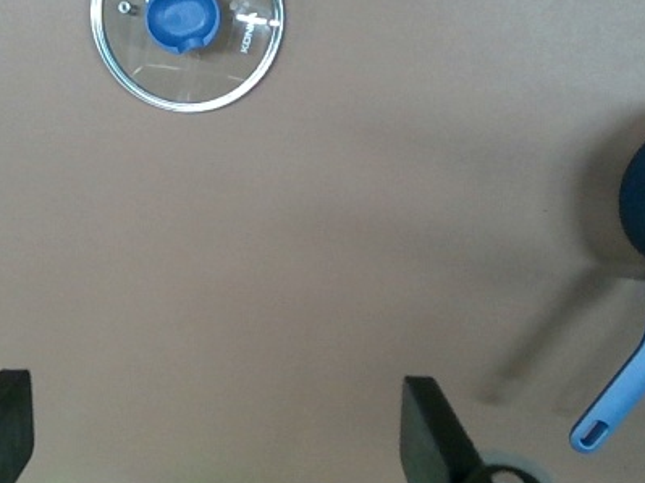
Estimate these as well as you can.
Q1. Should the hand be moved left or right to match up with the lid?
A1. Left

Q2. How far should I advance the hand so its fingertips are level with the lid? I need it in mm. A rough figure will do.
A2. 369mm

